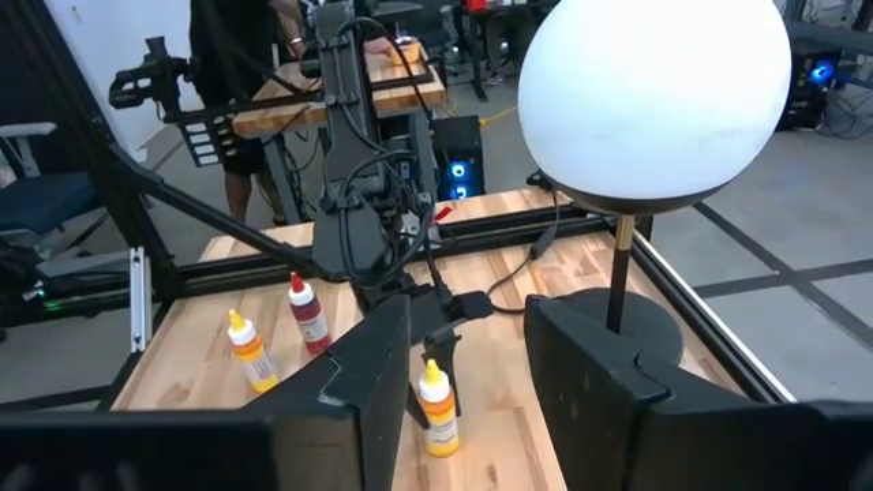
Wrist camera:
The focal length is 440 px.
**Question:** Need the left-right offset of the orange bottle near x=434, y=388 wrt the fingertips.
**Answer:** 1.1 cm left

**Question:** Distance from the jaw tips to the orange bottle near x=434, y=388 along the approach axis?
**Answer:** 22.8 cm

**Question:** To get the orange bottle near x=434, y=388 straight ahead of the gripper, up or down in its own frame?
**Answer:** down

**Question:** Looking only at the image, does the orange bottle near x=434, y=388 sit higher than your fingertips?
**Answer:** no

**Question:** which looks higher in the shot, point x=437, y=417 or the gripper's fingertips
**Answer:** the gripper's fingertips

